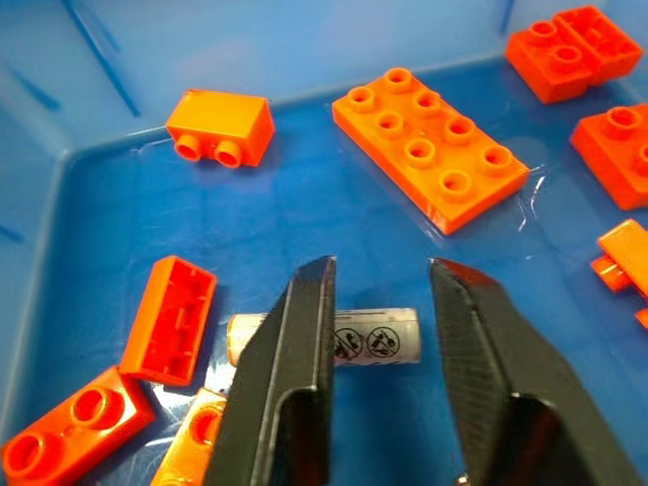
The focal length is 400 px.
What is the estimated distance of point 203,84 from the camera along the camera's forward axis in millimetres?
159

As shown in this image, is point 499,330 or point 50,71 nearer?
point 499,330

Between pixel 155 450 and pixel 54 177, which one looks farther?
pixel 54 177

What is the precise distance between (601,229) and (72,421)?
6.46 inches

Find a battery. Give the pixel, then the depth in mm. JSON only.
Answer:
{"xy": [380, 336], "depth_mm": 105}

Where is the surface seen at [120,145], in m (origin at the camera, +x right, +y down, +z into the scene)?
(-0.084, -0.042, 0.169)

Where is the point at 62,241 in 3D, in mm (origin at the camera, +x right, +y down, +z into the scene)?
(-96, 0, 147)

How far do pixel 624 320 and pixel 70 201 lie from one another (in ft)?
0.640

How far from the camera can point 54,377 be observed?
122 mm

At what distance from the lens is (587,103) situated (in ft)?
0.512

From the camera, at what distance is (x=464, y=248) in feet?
0.426

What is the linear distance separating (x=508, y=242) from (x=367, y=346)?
0.061 metres

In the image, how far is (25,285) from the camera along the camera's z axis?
13.4 cm

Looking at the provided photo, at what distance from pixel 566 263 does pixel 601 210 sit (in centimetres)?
2.5

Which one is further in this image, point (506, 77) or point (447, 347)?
point (506, 77)

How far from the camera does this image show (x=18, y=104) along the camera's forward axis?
0.146 metres

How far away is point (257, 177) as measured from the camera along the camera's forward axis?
154mm

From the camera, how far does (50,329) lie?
0.425ft
